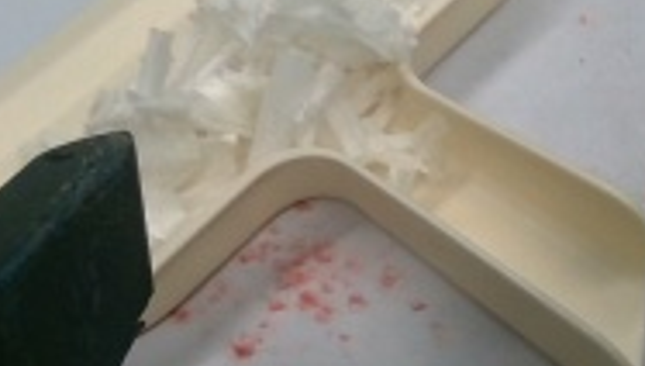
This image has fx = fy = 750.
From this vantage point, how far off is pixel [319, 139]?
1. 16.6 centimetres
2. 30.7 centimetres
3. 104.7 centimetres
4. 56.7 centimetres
1.

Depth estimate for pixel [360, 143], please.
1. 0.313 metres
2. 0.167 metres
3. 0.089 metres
2.

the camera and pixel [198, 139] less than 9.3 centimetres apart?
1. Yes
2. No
2.

